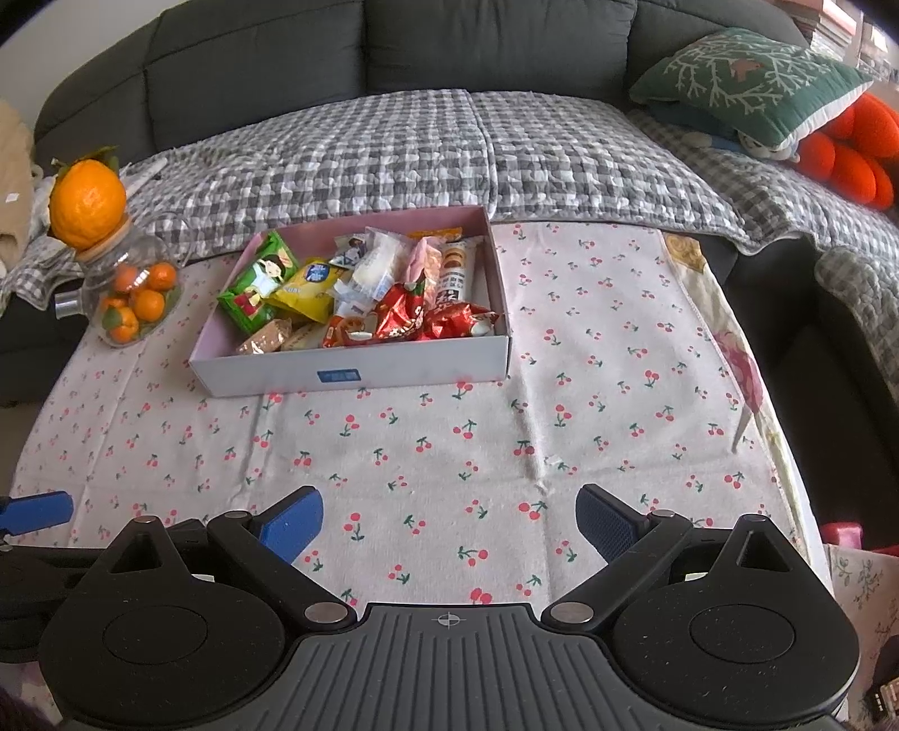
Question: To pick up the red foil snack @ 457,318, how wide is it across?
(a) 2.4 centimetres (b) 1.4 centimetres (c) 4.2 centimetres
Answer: a

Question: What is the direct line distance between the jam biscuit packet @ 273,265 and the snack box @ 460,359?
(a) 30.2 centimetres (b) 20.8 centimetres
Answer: b

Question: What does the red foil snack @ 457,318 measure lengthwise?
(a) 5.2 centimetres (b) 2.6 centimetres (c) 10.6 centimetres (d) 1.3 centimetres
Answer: a

